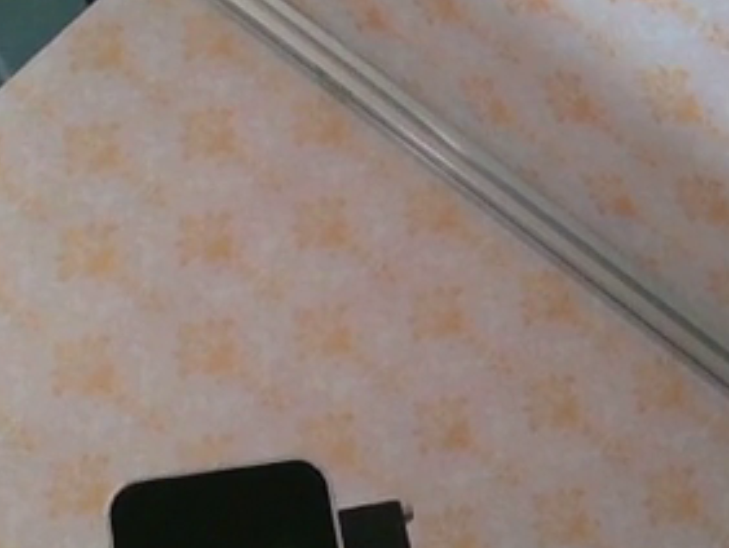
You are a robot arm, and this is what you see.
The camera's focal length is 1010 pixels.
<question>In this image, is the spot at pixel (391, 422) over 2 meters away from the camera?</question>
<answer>No</answer>
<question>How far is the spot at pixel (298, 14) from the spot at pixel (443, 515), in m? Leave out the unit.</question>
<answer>0.442</answer>
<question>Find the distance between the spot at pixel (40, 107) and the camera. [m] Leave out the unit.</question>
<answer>0.892</answer>
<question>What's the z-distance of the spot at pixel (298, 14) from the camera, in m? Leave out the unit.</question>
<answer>0.902</answer>
